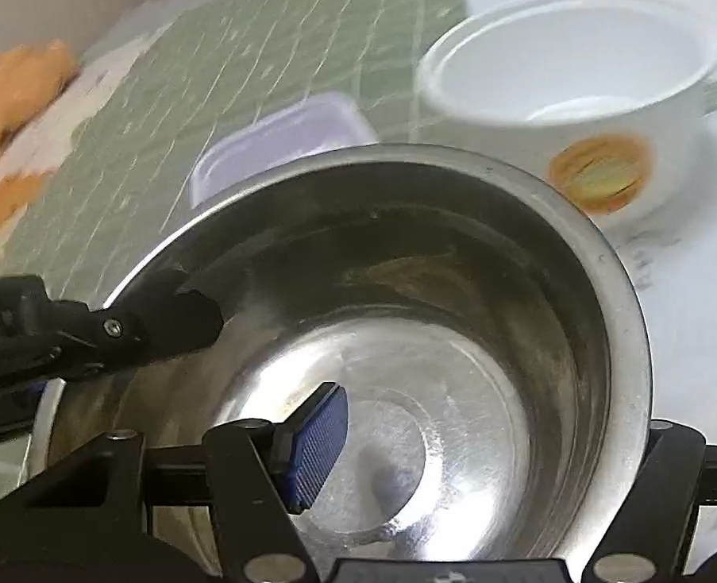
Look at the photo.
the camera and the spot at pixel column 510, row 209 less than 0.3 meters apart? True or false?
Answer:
True
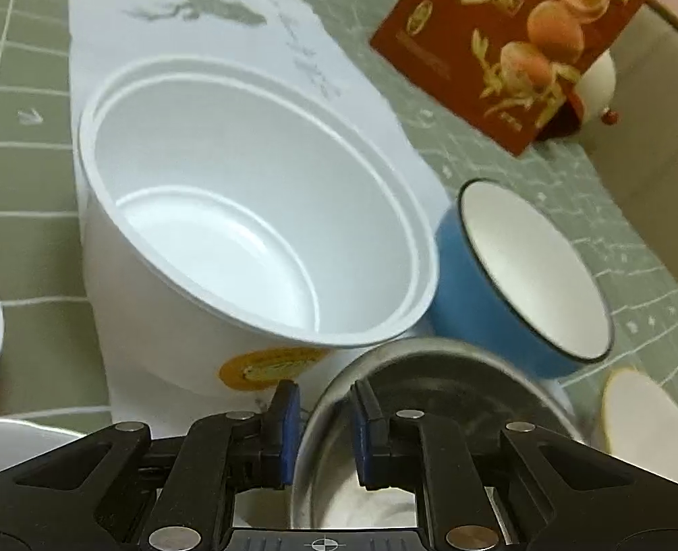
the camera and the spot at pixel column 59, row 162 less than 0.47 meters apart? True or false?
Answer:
True
